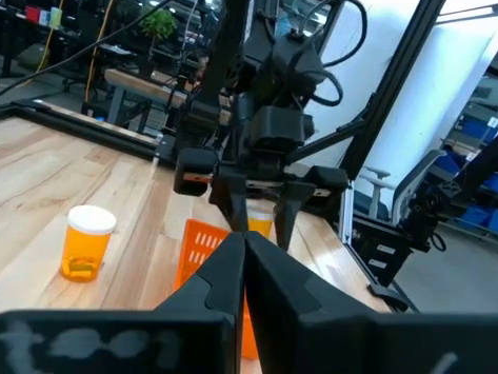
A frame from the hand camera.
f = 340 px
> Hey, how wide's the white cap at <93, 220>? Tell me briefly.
Close to 0.043 meters.
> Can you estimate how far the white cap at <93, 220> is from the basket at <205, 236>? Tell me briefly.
Straight line: 0.147 meters.
